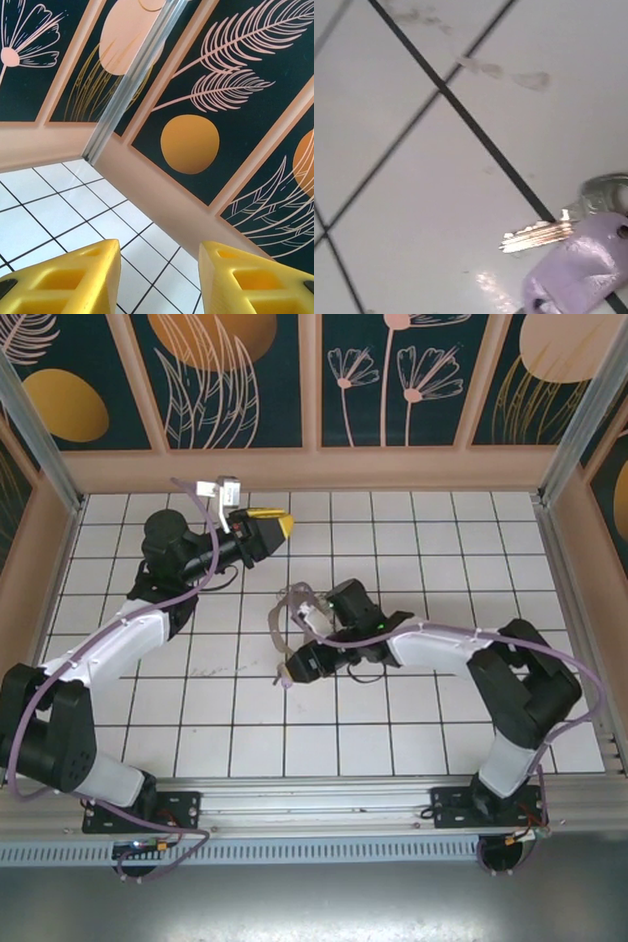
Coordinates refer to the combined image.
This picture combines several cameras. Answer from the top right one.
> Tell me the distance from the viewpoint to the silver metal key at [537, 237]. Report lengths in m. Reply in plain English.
It's 0.155 meters away.
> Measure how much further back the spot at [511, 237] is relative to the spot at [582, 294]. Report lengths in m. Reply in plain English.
The spot at [511, 237] sits 0.021 meters further back.
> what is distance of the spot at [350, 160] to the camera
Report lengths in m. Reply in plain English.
The depth is 0.224 meters.
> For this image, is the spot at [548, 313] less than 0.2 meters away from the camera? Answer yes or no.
Yes.
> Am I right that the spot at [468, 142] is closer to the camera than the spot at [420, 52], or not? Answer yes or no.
Yes.
